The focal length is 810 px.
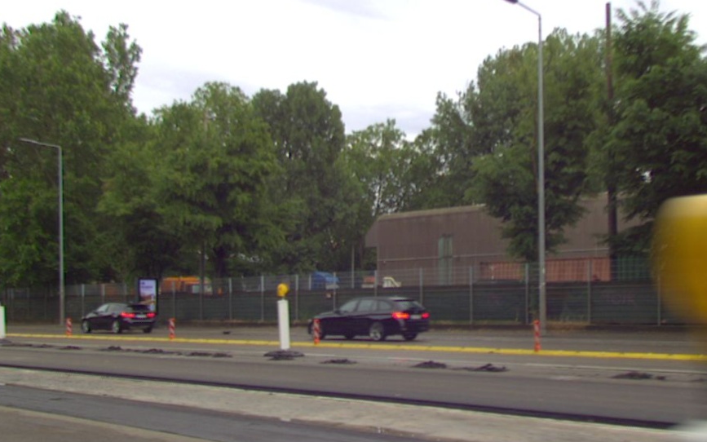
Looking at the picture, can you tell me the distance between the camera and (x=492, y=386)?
10.2 metres

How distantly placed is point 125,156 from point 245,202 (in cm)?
966

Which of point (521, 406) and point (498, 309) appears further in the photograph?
point (498, 309)

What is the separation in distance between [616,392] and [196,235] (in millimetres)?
35018

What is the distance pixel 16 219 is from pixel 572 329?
38.7 metres

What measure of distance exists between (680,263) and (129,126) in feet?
132

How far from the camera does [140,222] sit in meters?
45.8

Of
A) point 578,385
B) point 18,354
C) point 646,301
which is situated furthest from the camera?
point 646,301

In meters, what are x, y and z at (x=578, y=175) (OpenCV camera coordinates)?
(8.81, -1.68, 31.85)

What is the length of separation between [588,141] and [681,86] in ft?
105

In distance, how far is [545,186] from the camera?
31290mm

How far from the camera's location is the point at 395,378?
1126 centimetres

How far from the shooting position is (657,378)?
9.97 m

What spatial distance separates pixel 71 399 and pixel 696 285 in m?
20.9

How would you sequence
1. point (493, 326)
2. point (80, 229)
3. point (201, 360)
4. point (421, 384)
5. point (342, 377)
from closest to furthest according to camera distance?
1. point (421, 384)
2. point (342, 377)
3. point (201, 360)
4. point (493, 326)
5. point (80, 229)

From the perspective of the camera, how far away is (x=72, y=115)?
52.6m

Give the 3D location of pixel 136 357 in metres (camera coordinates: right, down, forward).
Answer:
(-4.38, 2.70, 16.40)

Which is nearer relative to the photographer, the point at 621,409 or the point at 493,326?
the point at 621,409

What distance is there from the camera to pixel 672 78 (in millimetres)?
1255

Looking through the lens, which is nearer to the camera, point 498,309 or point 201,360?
point 201,360

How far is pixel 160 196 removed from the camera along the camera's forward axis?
138 feet

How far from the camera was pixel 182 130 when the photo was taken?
2331 inches

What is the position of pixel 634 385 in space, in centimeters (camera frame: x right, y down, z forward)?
(336, 191, 952)
